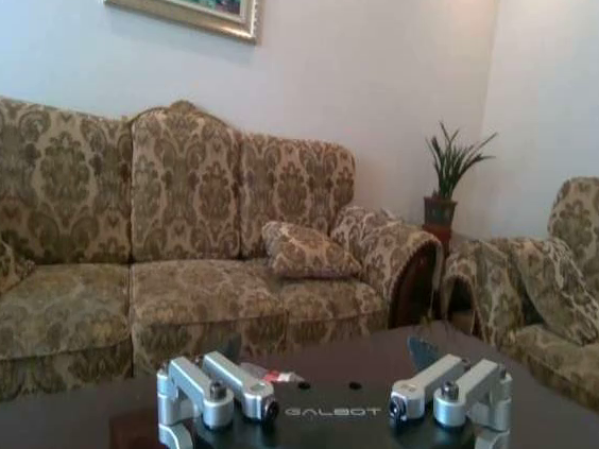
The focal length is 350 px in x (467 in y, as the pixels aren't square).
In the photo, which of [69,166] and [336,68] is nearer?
[69,166]

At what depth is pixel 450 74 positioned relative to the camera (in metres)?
2.845

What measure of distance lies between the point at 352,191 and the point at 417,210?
955mm

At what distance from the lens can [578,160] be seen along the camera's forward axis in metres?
2.445

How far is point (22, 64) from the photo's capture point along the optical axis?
1639 mm

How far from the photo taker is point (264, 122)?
219.1 cm

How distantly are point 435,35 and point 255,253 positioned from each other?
199.7 cm

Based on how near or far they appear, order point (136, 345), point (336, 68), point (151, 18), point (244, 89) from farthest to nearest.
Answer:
point (336, 68)
point (244, 89)
point (151, 18)
point (136, 345)

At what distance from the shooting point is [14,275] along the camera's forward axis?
4.115 feet

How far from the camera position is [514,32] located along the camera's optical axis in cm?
287.3

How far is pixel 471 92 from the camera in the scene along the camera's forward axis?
297.4 cm

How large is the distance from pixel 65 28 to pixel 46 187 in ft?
2.105

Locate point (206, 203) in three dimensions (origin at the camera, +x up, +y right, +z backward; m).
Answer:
(0.082, -0.476, -1.773)

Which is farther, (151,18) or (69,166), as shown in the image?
(151,18)

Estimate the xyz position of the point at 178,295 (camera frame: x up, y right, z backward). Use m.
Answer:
(-0.199, -0.450, -1.288)

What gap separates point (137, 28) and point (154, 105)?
0.991 ft

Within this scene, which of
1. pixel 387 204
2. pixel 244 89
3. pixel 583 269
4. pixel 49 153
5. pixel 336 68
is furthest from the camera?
pixel 387 204

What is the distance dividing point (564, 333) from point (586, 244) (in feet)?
1.801

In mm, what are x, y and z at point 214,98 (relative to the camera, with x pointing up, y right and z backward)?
(559, -504, -2042)

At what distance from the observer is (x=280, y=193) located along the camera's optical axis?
6.354 feet

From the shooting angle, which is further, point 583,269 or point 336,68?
point 336,68

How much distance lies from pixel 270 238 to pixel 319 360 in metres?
0.861

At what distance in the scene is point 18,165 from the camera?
1.428 metres
